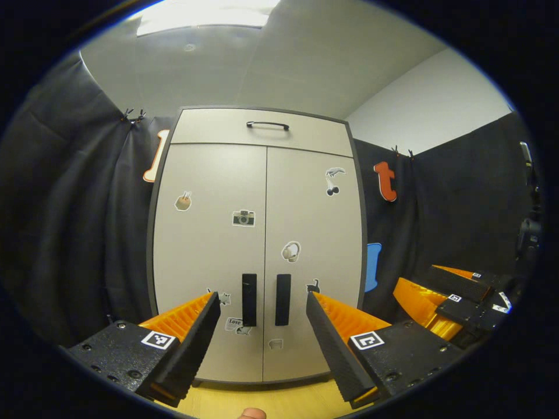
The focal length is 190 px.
Seen from the camera, the cabinet seen at column 256, row 244 lies at a depth of 35.0 centimeters.
In camera coordinates, the surface at column 335, row 337 has a depth of 7.2 centimeters.
The surface at column 220, row 88 sits deeper in the scene than the surface at column 205, row 252, by 91.4 centimeters.
